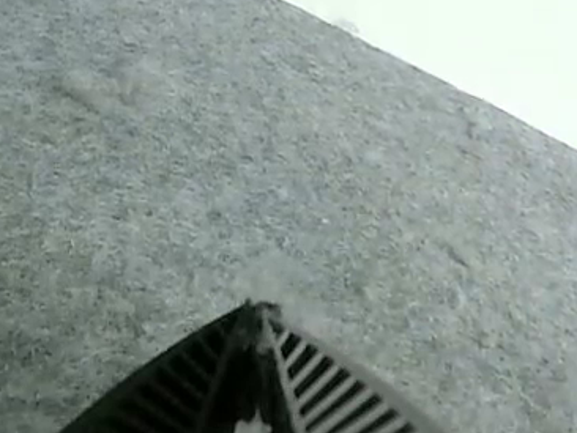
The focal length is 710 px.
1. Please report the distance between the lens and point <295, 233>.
29.8 centimetres
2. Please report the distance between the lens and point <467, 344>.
29.9 centimetres
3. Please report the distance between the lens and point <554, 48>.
43.7 centimetres
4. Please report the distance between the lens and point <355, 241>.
31.2 centimetres
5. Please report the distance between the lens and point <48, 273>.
23.1 centimetres
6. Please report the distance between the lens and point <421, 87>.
44.0 centimetres
